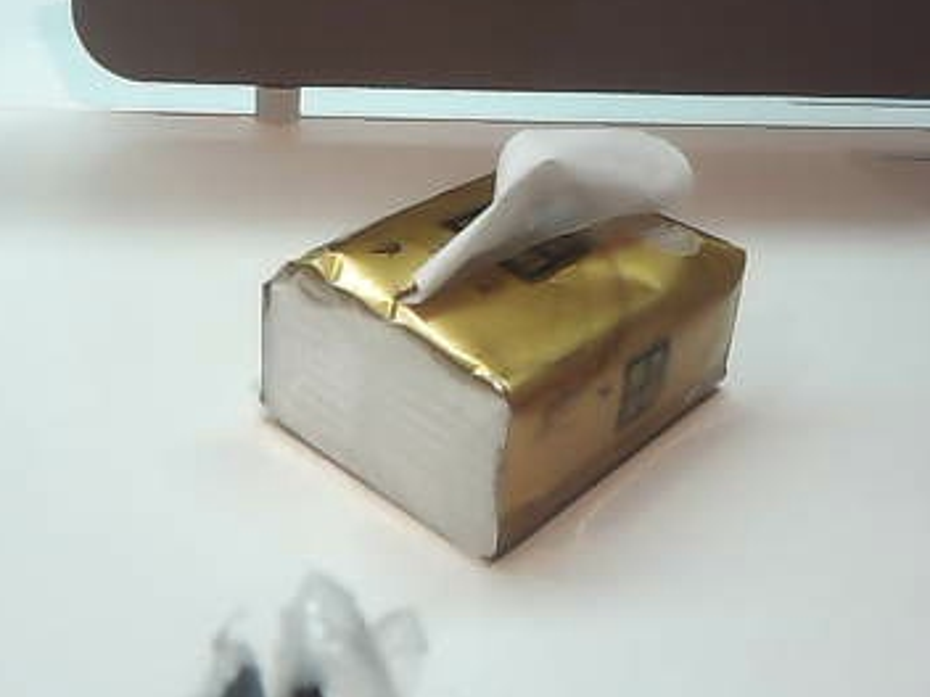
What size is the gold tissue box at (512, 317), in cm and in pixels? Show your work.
Physical size ≈ 13.2 cm
Opposite edges: (333, 458), (641, 217)
Size in pixels = sqrt((641 - 333)^2 + (458 - 217)^2) = 391 px
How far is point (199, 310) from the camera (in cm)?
45.7
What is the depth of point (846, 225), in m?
0.562
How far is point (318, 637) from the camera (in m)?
0.315
